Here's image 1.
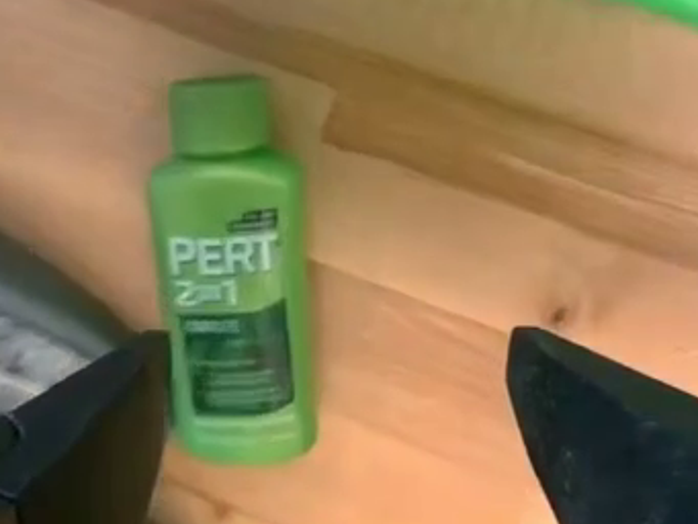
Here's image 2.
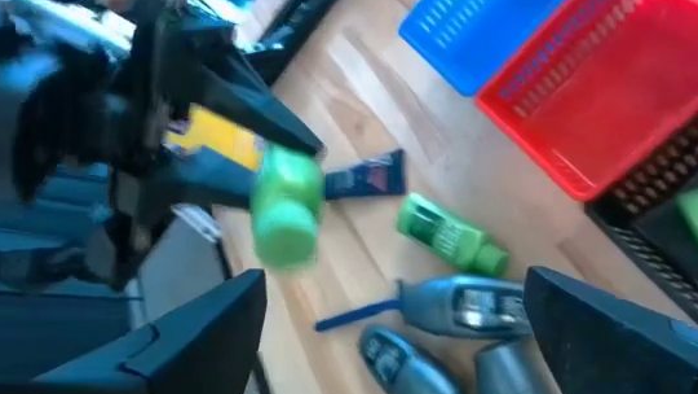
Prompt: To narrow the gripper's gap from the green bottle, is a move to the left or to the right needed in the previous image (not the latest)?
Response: left

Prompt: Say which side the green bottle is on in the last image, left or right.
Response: right

